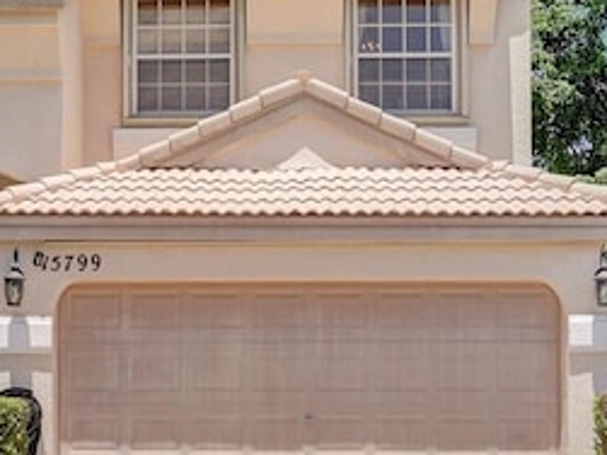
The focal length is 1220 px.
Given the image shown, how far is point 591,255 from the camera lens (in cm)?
1308

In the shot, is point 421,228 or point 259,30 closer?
point 421,228

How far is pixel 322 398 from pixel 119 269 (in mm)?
2529

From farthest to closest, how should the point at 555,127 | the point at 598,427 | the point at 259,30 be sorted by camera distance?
the point at 555,127
the point at 259,30
the point at 598,427

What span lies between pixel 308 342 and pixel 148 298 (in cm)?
175

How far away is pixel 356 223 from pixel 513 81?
20.6 feet

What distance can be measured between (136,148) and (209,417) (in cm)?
550

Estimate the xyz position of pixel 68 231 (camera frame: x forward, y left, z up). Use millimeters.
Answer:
(12570, 2437, -34)

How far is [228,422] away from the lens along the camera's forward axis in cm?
1282

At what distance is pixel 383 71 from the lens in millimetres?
17881

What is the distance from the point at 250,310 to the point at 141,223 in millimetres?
1506

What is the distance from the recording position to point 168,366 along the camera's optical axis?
12.8 m

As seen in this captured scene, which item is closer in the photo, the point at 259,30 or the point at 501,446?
the point at 501,446

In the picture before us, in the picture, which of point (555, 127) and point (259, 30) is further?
point (555, 127)

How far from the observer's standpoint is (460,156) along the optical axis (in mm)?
14348

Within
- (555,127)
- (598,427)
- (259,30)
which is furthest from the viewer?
(555,127)

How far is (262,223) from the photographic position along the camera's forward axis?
12.7 meters

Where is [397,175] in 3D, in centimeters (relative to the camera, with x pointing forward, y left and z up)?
(1403, -104, 58)

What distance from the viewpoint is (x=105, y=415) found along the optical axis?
12.7m

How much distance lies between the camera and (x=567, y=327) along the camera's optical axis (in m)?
13.0

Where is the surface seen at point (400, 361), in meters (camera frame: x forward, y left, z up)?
(13.04, -1.01, -1.42)

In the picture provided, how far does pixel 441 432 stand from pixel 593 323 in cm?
191

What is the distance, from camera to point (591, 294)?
1300cm
